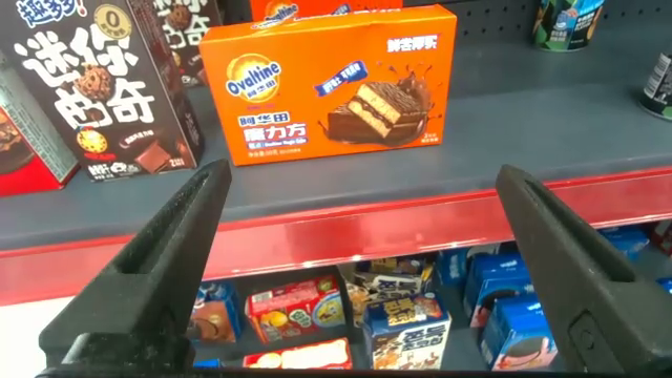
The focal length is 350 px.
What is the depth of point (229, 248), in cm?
24.8
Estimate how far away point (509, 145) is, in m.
0.290
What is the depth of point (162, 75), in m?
0.247
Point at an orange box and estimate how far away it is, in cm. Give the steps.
Position in the image: (330, 82)
Opposite edges: (214, 97), (450, 73)
Size in the image = √((450 - 214)² + (97 - 73)²) = 237 px
True size ≈ 17.6 cm
Distance = focal length × true size / size in the image = 350 × 17.6 / 237 = 26.0 cm
